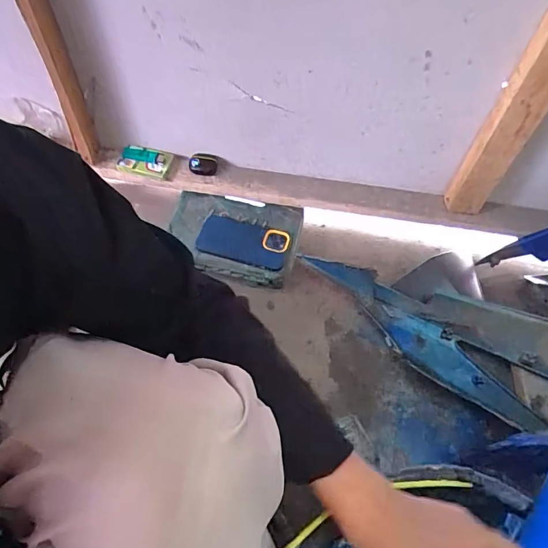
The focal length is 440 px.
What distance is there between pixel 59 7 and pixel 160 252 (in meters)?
0.579

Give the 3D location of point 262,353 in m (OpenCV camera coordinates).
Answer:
(-0.011, 0.073, 0.396)

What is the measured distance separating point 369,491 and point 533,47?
589 mm

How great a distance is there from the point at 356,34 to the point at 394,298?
1.445 feet

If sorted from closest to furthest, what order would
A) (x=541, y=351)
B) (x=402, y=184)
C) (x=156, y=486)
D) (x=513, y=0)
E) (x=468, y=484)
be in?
(x=156, y=486) < (x=468, y=484) < (x=513, y=0) < (x=541, y=351) < (x=402, y=184)

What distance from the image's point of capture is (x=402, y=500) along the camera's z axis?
1.195 feet

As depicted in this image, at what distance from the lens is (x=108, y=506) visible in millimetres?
193

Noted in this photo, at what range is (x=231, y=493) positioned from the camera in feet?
0.682

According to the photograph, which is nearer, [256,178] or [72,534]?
[72,534]

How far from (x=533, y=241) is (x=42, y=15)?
85.8 cm

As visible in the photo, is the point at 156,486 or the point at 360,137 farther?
the point at 360,137

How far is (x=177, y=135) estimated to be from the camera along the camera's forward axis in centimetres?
84.0

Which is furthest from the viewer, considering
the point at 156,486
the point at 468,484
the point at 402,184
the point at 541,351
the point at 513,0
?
the point at 402,184

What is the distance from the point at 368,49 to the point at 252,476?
1.819 feet

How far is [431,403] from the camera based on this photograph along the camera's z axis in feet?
2.382

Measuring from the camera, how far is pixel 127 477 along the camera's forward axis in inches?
7.71

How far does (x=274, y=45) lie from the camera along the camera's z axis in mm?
583

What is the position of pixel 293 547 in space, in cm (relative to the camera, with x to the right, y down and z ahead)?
(1.8, 24.9, 39.7)

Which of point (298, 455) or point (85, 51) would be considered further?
point (85, 51)

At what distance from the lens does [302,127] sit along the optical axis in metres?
0.754

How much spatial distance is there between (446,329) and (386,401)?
16.7 cm

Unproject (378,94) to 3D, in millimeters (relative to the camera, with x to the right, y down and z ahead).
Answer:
(160, -276, 672)

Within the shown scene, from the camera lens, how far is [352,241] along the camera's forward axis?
897 mm
